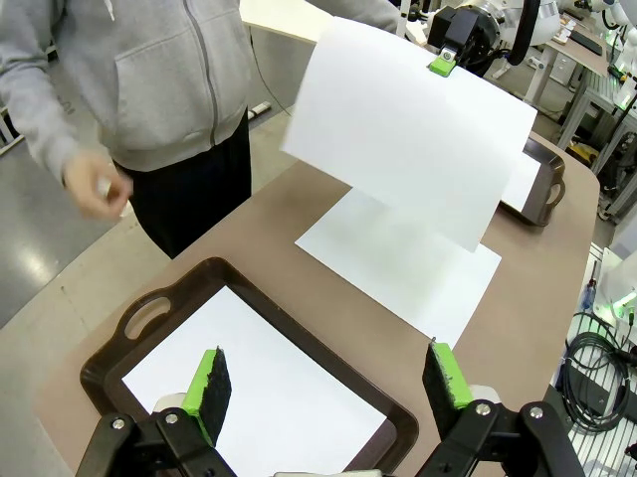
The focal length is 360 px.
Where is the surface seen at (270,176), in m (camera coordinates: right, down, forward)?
(-0.239, -0.351, 1.878)

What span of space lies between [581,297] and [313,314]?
0.67 m

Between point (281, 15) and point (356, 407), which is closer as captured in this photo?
point (356, 407)

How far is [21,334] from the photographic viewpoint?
1.30m

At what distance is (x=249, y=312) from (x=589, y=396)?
0.71 m

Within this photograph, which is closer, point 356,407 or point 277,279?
point 356,407

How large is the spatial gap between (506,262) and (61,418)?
2.528ft

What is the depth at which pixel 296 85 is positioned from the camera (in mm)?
2371

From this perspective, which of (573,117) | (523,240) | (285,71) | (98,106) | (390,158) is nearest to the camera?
(390,158)

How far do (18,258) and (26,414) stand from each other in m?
0.90

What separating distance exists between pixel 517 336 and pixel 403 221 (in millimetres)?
278

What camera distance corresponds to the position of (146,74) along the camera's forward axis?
1.526ft

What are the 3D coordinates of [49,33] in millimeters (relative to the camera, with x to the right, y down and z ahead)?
(-393, -309, 356)

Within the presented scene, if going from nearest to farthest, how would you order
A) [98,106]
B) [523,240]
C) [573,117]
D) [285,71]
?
1. [98,106]
2. [523,240]
3. [573,117]
4. [285,71]

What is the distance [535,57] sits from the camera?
297.9 centimetres

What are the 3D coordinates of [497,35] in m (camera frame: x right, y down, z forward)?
(0.269, -0.307, 0.422)

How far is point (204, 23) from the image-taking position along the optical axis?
48.0 centimetres

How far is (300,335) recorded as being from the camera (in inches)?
18.67

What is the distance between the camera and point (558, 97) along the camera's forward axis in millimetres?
2533

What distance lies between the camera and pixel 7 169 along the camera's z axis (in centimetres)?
194.8

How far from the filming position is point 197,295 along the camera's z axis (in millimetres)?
515

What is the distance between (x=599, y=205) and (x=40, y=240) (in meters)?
3.44
